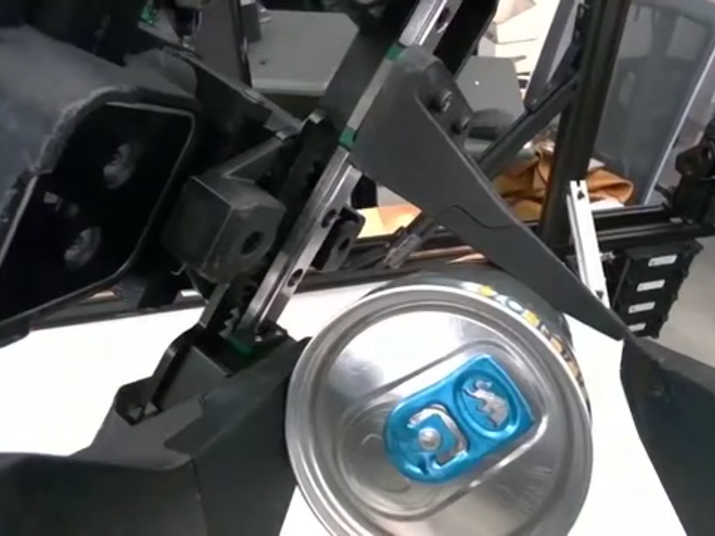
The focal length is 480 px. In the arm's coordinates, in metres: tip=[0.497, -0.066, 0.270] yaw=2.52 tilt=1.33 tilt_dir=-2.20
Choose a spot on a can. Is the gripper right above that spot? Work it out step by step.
Can: pixel (440, 444)
Going straight down, the gripper lands at: (470, 357)
Offset right in the image ≈ -0.008 m
Offset up in the image ≈ -0.028 m
Image right, in the arm's axes = (cos(yaw), sin(yaw)) = (cos(2.52), sin(2.52)) = (-0.813, 0.582)
Image up, in the arm's axes = (-sin(yaw), cos(yaw)) = (-0.582, -0.813)
Move = offset right × image right + offset up × image up = -0.008 × (-0.813, 0.582) + (-0.028) × (-0.582, -0.813) = (0.023, 0.018) m
Goal = tip + move = (0.497, -0.066) + (0.023, 0.018) = (0.520, -0.048) m
Length of the move = √(0.023² + 0.018²) = 0.029 m
Lined up (within 0.02 m)? 0.029 ≥ 0.02, so no
